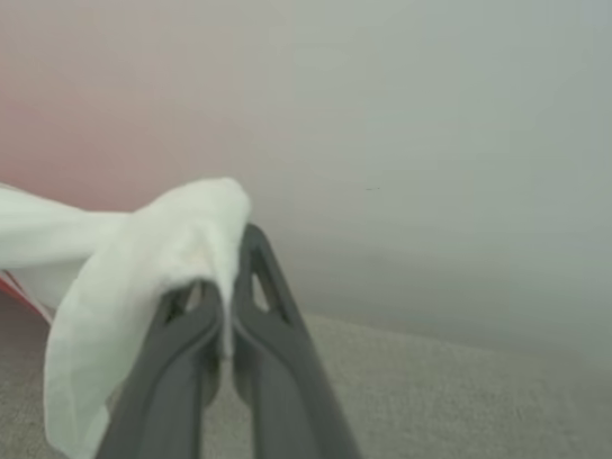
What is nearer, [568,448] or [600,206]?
[568,448]

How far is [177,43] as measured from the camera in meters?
0.320

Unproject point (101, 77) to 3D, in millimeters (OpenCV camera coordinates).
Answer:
(-130, -98, 334)

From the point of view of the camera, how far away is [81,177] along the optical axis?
391mm

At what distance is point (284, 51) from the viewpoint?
0.325 meters

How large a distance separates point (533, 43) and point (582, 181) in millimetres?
114

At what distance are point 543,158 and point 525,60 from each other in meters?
0.075

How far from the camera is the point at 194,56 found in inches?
12.87

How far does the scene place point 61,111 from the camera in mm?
352

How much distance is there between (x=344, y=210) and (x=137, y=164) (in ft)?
0.507

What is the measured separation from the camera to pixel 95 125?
1.181ft

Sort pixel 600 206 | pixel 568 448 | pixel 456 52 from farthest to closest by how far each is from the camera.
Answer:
pixel 600 206
pixel 456 52
pixel 568 448

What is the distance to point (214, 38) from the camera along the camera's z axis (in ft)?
1.046

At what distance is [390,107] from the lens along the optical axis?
1.155 feet

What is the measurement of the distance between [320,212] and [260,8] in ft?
0.519

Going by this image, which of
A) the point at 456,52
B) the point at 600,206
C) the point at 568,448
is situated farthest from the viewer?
the point at 600,206

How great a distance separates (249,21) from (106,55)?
92mm

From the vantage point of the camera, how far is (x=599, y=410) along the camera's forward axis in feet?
0.954

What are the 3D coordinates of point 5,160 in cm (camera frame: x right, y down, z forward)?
(-22.4, -5.2, 38.1)

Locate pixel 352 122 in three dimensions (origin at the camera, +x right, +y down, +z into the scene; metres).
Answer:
(0.029, -0.069, 0.359)

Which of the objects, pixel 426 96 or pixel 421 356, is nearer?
pixel 421 356

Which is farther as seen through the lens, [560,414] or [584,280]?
[584,280]

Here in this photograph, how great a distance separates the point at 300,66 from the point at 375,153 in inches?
3.18
